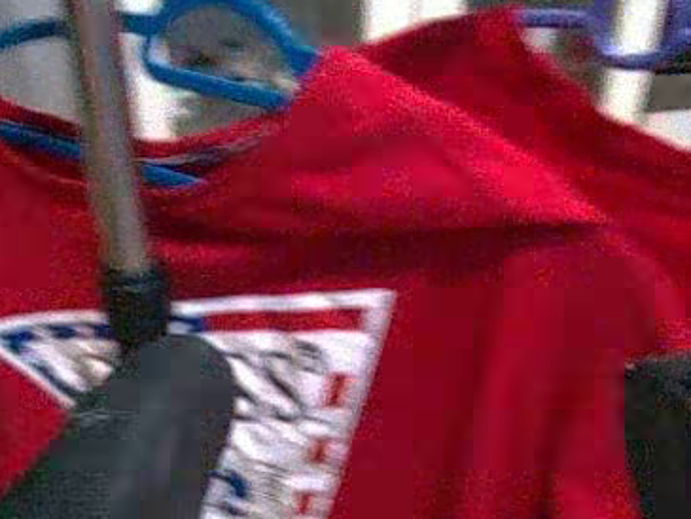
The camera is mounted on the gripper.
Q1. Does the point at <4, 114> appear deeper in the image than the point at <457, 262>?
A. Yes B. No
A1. A

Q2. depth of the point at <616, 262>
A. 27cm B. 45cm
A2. A

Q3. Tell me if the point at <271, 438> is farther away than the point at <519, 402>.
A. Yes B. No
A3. A

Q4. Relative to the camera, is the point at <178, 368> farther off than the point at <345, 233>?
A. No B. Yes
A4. A

